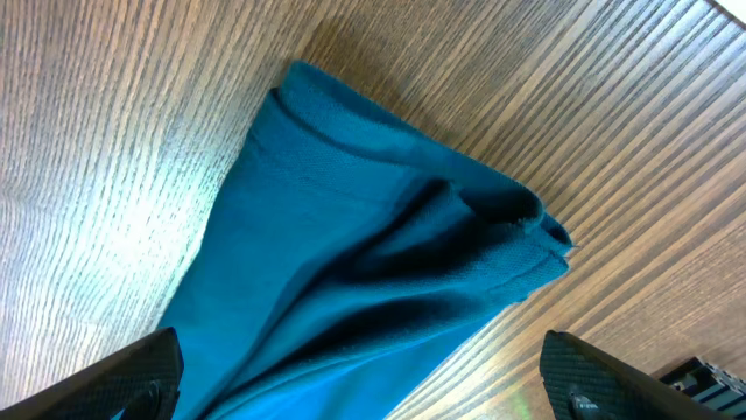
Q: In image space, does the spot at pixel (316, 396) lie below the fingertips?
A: yes
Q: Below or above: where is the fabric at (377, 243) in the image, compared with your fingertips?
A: above
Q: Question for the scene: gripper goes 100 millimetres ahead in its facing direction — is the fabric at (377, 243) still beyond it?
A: no
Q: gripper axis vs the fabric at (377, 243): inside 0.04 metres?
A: yes
